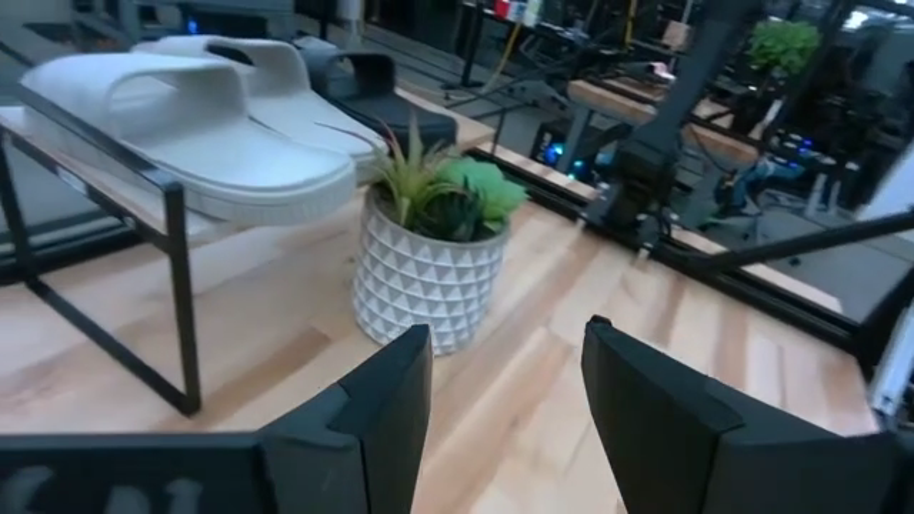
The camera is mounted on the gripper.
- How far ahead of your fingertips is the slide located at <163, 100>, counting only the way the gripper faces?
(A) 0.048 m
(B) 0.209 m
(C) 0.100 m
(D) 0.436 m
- (B)
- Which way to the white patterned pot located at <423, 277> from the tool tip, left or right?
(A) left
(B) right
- (A)
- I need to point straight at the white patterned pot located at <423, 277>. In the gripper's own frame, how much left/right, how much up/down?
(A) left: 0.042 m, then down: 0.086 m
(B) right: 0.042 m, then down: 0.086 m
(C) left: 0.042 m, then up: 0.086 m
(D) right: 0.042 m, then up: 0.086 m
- (A)
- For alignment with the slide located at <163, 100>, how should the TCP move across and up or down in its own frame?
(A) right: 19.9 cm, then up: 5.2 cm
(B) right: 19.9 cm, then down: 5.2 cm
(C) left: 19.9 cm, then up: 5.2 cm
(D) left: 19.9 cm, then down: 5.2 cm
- (C)
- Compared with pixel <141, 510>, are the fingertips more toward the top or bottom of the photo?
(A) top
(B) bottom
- (A)
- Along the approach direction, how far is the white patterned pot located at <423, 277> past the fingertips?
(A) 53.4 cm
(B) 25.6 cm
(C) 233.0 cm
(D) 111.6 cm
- (B)
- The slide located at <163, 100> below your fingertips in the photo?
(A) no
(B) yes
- (A)
